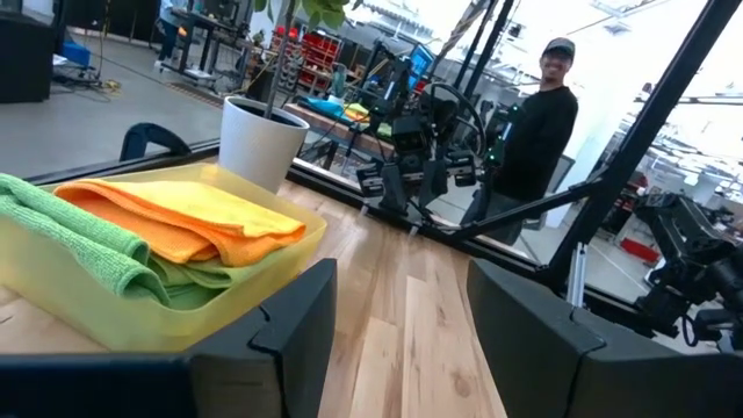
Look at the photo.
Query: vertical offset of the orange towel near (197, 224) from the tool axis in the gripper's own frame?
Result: It's 5.2cm down.
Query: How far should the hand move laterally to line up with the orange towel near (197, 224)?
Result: Roughly 14.7cm to the left.
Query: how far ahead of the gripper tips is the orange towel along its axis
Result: Estimated 17.1cm.
